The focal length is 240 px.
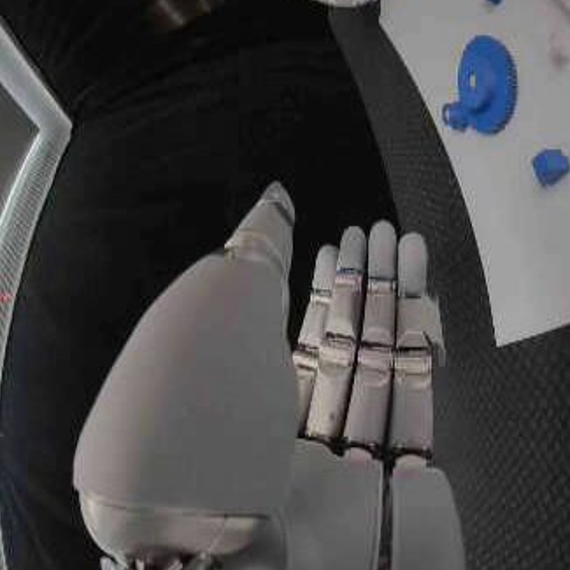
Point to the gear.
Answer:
[488,83]

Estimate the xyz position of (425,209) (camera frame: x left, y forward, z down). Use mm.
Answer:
(-181, 273, -78)

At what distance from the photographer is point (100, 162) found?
99.8 centimetres

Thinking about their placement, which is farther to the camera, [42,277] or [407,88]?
[42,277]

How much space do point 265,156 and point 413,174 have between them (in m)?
0.622

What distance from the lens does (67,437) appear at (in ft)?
1.783

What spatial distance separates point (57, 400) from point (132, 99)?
4.839ft

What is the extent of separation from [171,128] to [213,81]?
12.66 inches

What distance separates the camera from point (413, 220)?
1.026ft

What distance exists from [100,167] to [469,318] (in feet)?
4.947

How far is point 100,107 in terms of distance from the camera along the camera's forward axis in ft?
4.013

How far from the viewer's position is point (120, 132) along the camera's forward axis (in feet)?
3.485

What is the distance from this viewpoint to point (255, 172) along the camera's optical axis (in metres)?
0.795

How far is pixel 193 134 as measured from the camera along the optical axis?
0.931m

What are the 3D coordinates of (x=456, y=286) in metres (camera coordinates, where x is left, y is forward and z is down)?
(-0.181, 0.215, 0.000)

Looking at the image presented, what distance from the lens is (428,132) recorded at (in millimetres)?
233

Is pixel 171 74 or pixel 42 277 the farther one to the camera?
pixel 171 74

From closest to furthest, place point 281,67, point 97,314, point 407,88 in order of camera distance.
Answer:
1. point 407,88
2. point 97,314
3. point 281,67
